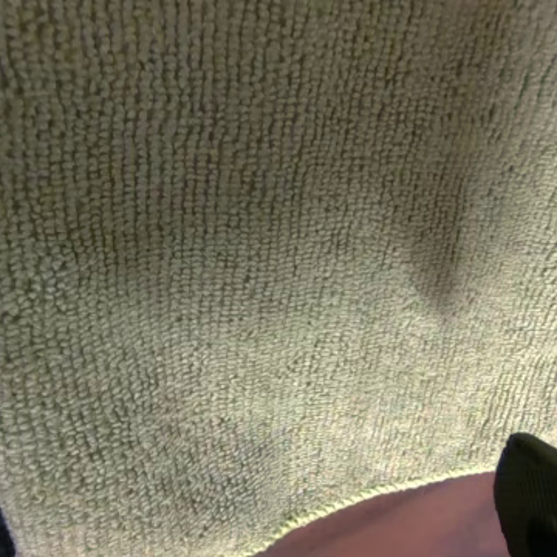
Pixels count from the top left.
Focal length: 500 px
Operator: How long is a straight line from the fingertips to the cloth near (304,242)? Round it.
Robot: Approx. 4 cm.
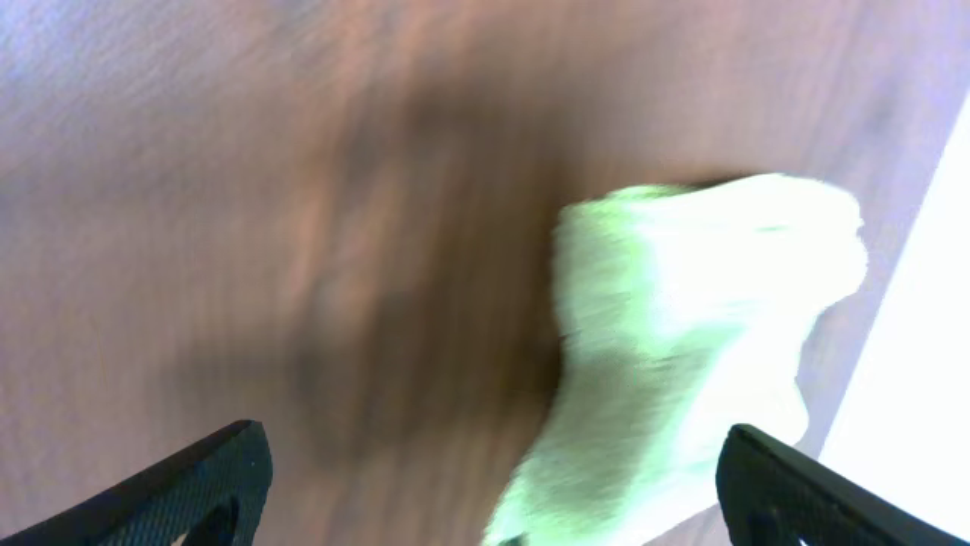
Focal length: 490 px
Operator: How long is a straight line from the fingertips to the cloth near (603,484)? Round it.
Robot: Approx. 11 cm.
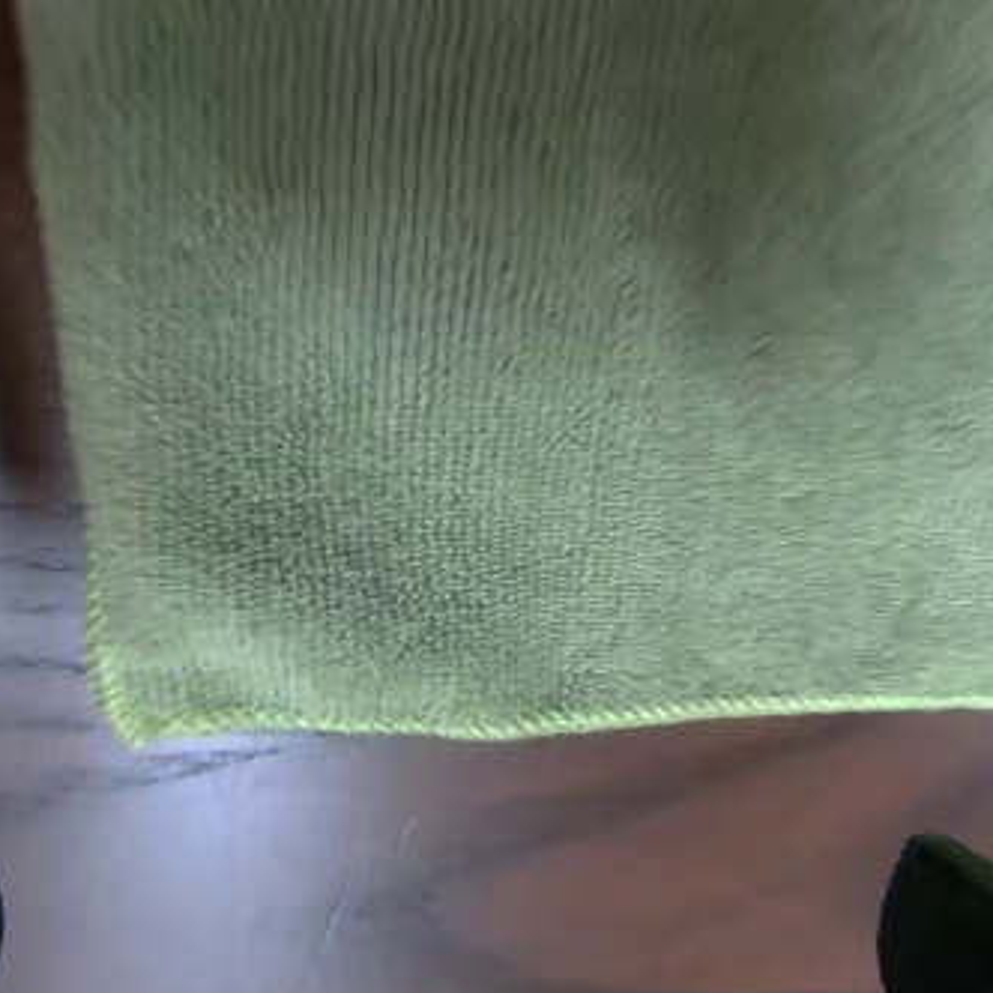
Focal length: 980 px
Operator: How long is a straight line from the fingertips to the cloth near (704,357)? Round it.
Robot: Approx. 8 cm.
